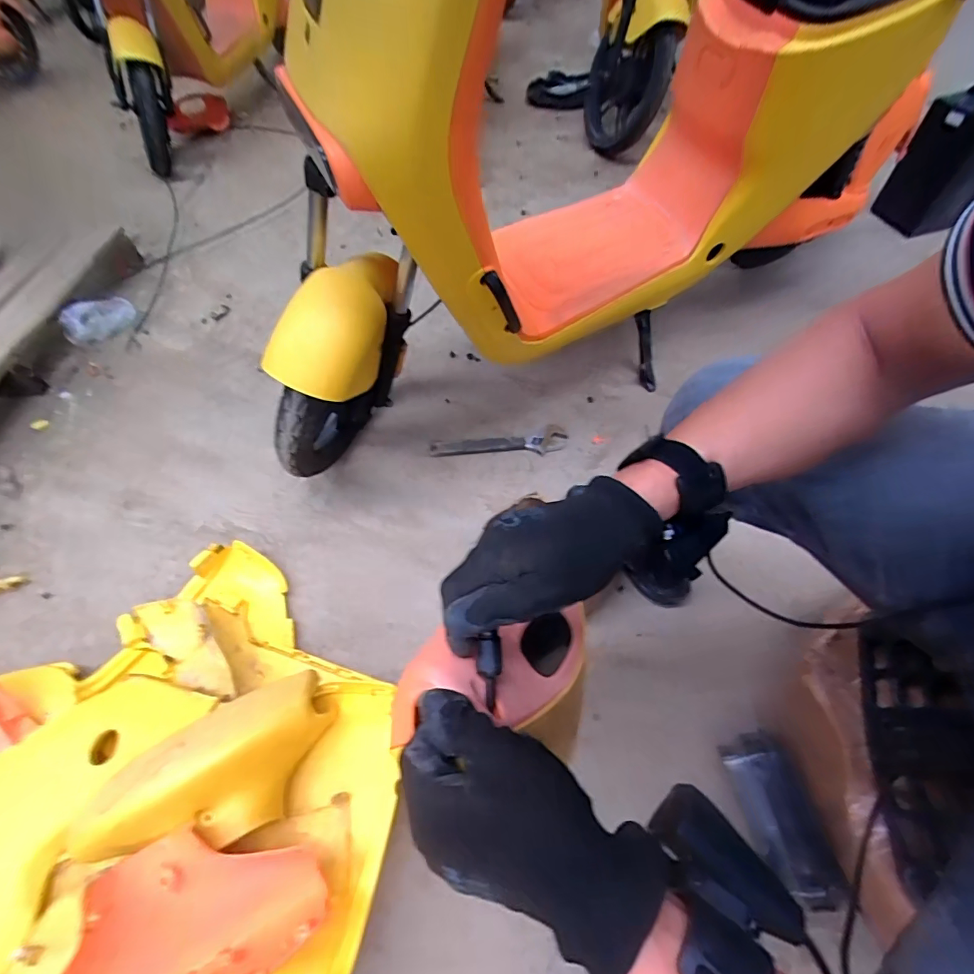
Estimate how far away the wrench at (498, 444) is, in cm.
101.0
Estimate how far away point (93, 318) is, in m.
1.32
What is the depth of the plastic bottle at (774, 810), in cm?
61.1
